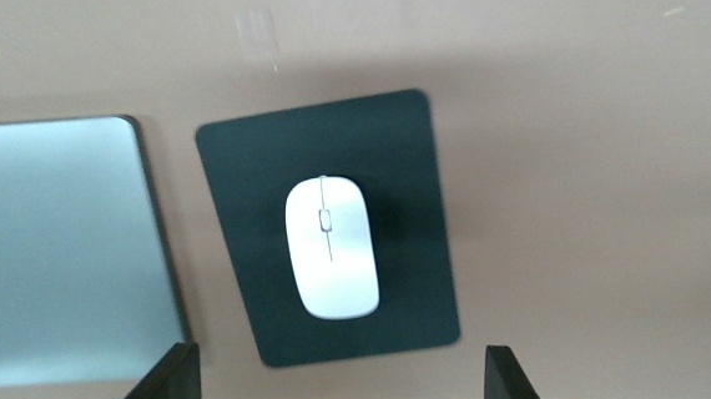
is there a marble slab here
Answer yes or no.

no

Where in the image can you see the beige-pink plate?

not in the image

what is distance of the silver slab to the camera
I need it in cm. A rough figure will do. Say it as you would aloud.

thirty-five centimetres

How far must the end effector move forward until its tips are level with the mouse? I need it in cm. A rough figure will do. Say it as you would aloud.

nineteen centimetres

